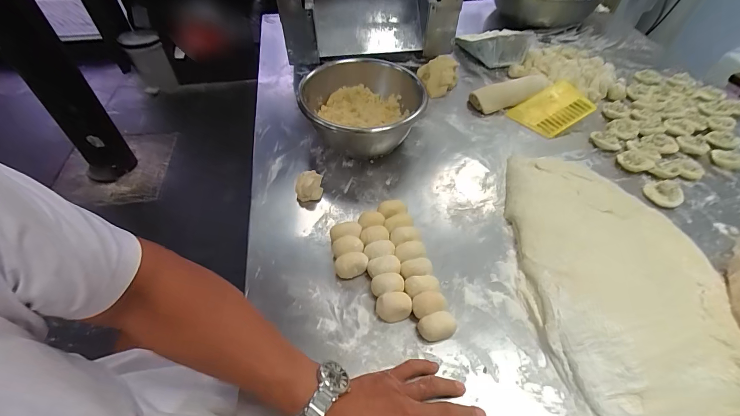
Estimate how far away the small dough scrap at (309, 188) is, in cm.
62.4
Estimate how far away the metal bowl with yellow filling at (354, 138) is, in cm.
71.3
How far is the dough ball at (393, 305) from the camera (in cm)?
48.4
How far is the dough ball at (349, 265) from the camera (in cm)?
52.4
